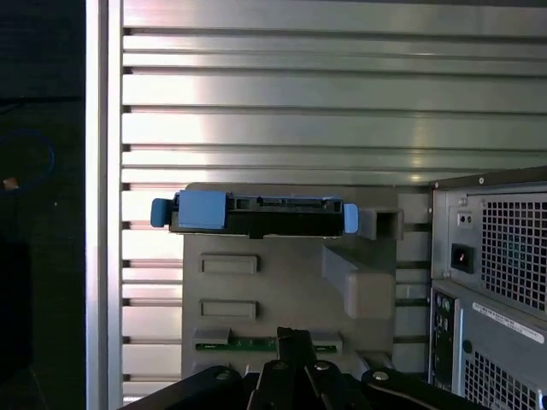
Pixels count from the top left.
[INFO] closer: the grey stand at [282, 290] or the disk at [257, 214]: the disk
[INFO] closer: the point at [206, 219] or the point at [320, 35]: the point at [206, 219]
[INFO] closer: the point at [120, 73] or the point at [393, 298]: the point at [393, 298]
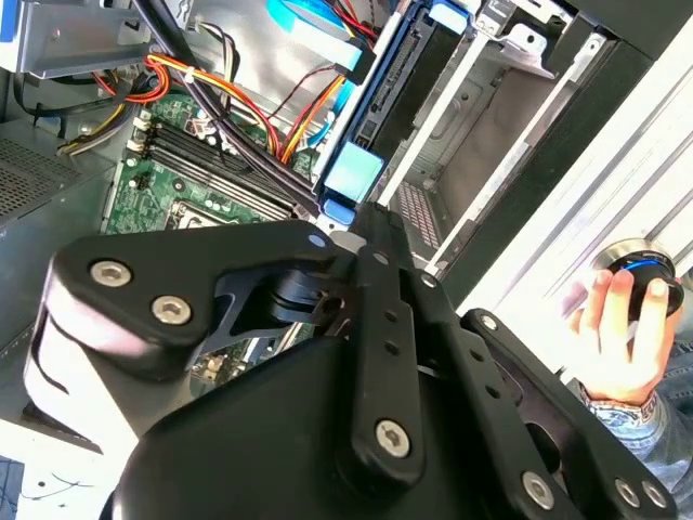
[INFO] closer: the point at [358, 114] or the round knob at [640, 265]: the point at [358, 114]
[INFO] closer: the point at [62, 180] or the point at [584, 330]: the point at [62, 180]
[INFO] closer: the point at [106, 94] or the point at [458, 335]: the point at [458, 335]
